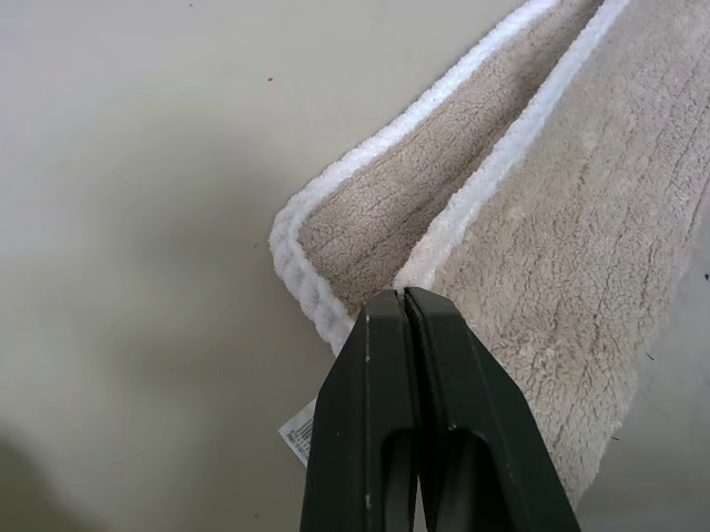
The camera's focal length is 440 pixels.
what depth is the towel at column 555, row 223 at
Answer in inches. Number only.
4.8
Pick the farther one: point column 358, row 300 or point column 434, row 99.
point column 434, row 99
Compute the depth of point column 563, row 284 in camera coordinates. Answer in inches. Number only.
4.5
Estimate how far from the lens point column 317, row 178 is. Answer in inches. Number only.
6.1
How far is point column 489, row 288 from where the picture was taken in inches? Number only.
4.4
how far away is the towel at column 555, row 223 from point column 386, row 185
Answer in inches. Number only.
2.0
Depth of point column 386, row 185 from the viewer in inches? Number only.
5.5
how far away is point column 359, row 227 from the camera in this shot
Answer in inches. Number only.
5.2
